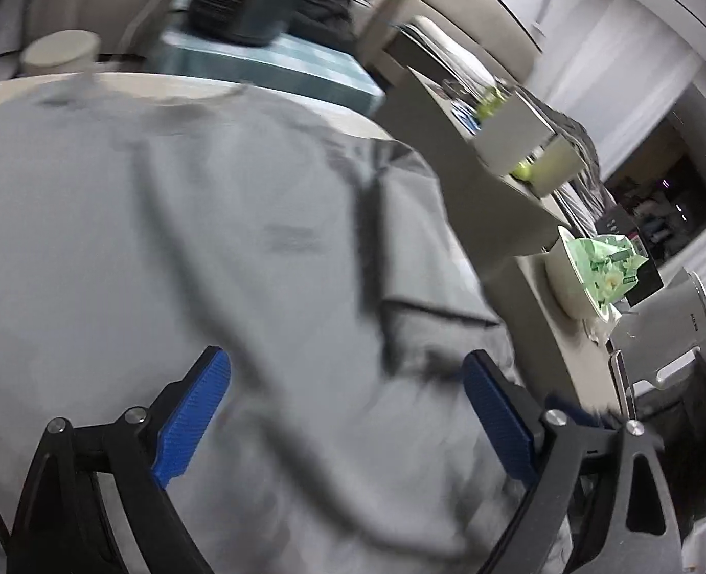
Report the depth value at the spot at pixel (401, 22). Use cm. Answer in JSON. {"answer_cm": 191.0}
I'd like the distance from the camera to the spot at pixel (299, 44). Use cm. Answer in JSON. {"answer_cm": 70.9}
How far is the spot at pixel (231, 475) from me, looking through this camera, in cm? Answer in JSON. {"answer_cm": 13.1}
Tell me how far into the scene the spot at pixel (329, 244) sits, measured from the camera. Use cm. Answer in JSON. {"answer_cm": 24.7}
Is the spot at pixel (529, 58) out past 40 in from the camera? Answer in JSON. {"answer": true}
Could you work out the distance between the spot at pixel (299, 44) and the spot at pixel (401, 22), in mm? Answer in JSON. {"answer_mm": 1991}
